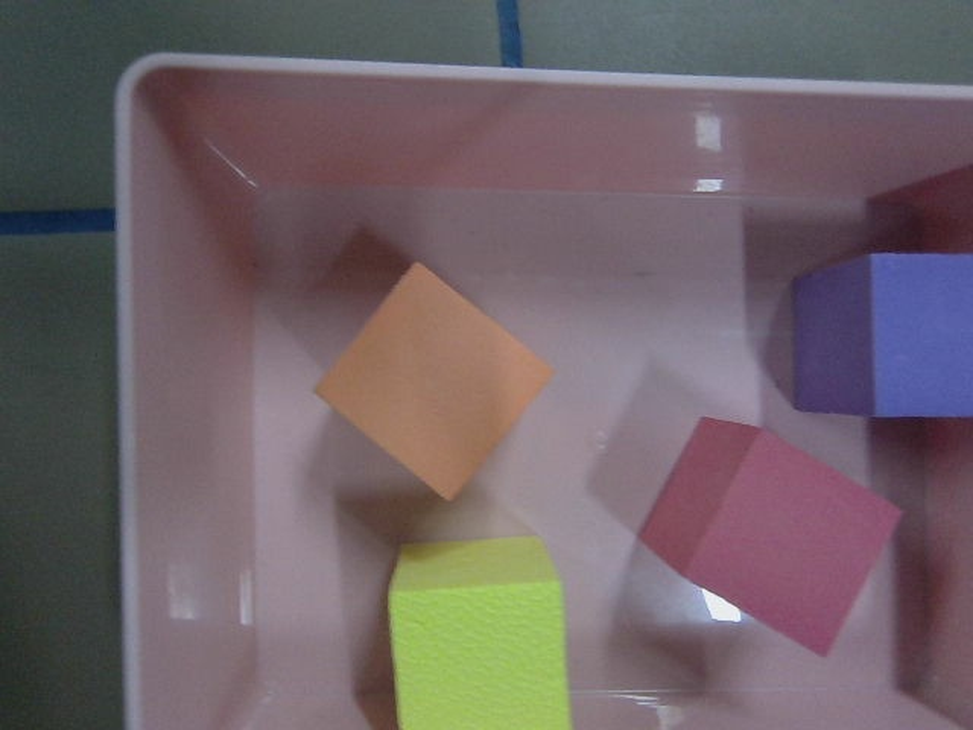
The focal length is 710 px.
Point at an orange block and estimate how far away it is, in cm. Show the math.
Location: (434, 379)
Opposite edges: (365, 326), (503, 436)
Size in the image = sqrt((503 - 365)^2 + (436 - 326)^2) = 176 px
Physical size ≈ 6.3 cm
Distance = focal length * physical size / size in the image = 710 * 6.3 / 176 = 25.4 cm
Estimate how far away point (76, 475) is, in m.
0.307
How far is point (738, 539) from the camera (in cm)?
25.7
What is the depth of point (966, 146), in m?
0.262
